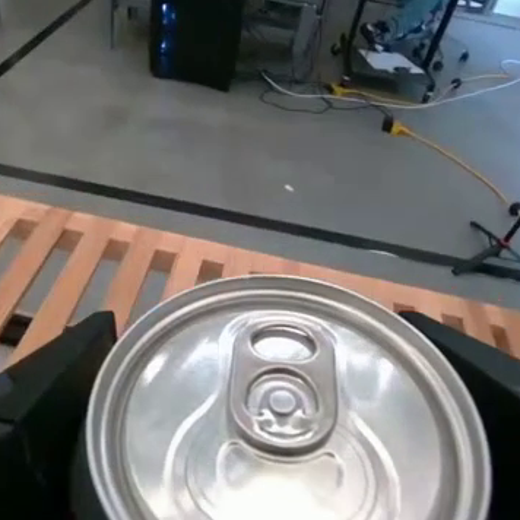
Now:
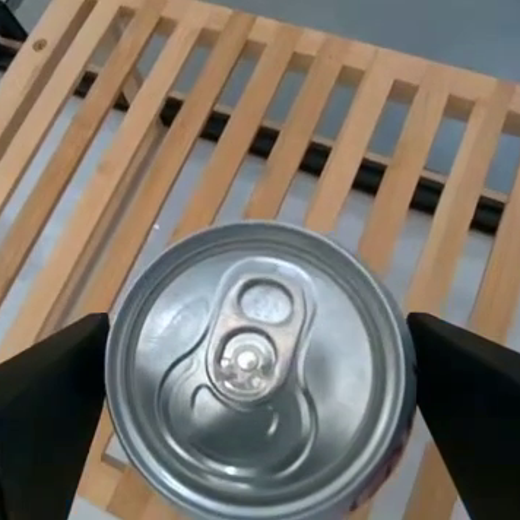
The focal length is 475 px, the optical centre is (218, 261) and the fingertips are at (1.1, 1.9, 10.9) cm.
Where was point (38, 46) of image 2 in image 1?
out of view
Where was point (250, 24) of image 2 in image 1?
[67, 217]
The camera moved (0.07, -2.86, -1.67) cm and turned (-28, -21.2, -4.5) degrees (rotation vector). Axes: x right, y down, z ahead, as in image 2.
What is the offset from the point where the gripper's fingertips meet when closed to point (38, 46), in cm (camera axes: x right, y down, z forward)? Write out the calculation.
In image 1: out of view, so can't triangulate
Depth ≈ 28.5 cm
Right of the camera ≈ -10.9 cm
Down from the camera ≈ -13.1 cm
From the fingertips = (right, down, depth) − fingertips = (-10.9, -13.1, 28.5) − (1.1, 1.9, 10.9) = (-12.0, -15.0, 17.6) cm
Between the fingers? no
